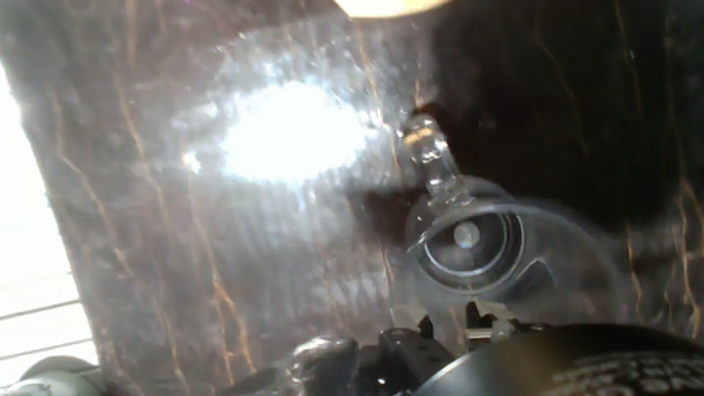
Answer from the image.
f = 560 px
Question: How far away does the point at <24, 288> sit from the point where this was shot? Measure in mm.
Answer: 359 mm.

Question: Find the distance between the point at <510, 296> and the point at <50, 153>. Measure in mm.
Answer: Looks like 294 mm.

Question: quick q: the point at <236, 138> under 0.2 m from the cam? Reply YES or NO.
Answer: NO

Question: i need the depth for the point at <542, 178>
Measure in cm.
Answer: The depth is 33.9 cm.

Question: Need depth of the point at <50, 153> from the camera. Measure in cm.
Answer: Its depth is about 34.3 cm.

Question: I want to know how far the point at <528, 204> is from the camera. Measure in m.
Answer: 0.341 m from the camera.

